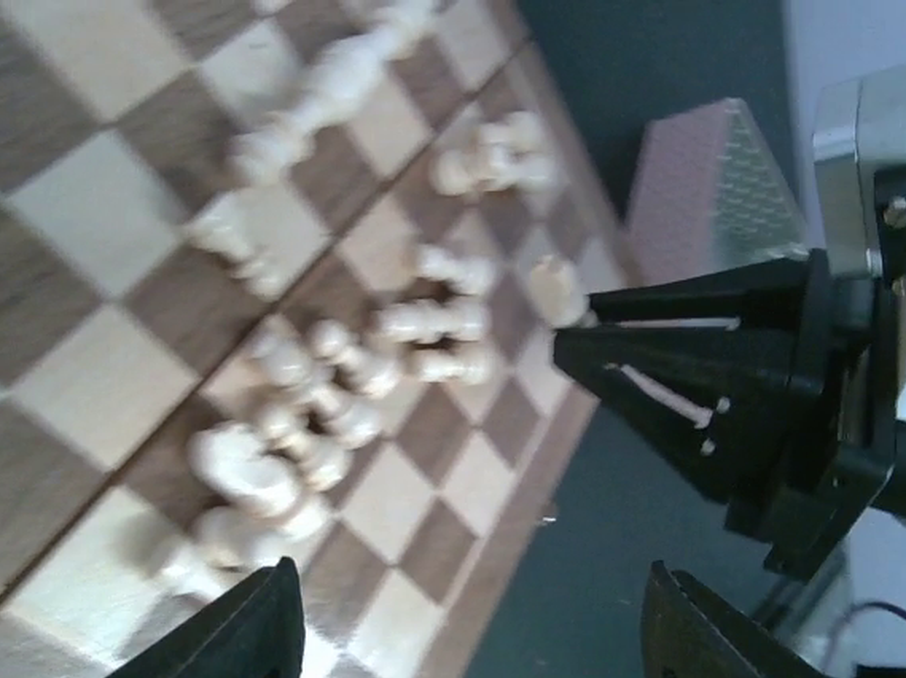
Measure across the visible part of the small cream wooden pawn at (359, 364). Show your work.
Real size: about 3.1 cm
Endpoints: (308, 332), (394, 386)
Size in pixels = sqrt((394 - 308)^2 + (386 - 332)^2) = 102 px
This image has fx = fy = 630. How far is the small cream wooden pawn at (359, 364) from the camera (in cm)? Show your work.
Depth = focal length * real size / size in pixels = 630 * 3.1 / 102 = 19.1 cm
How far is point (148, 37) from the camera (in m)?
0.16
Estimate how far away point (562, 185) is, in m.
0.28
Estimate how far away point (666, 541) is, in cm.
39.7
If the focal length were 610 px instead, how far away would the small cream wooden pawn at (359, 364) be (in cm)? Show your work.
Depth = focal length * real size / size in pixels = 610 * 3.1 / 102 = 18.5 cm
